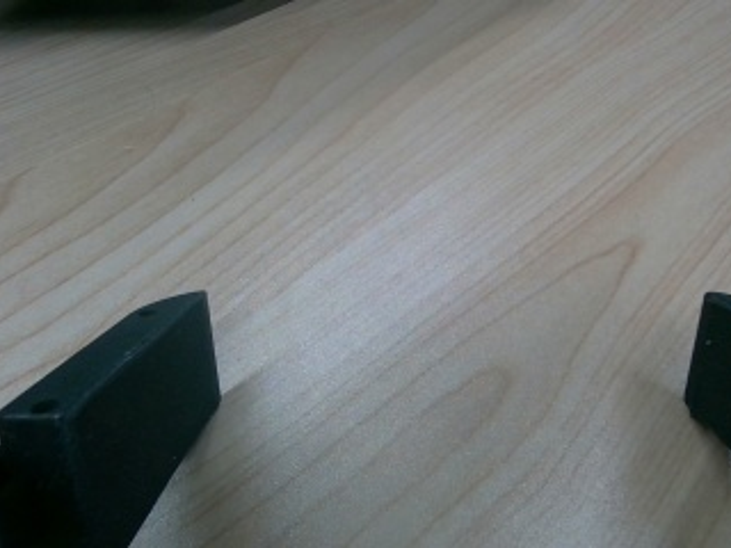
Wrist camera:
[request] Estimate the distance between the camera and point 540,482. Give it in millimeters. Number only.
[reply] 94
[request] What distance separates point 720,432 from the camera? Give it in millimeters. Number only.
[reply] 85
[request] Measure point 28,103 to point 448,247, straight line. Give it in millimeters. Number only.
[reply] 156
[request] Give an estimate of the distance between point 540,482 and point 99,366. Give it in millimeters. Number only.
[reply] 79
[request] How far is point 99,366 from me, looking through this camera? Give it in millimeters. Number only.
[reply] 68
[request] How far from the camera would you say point 727,524 is? Give it in millimeters. Number only.
[reply] 86
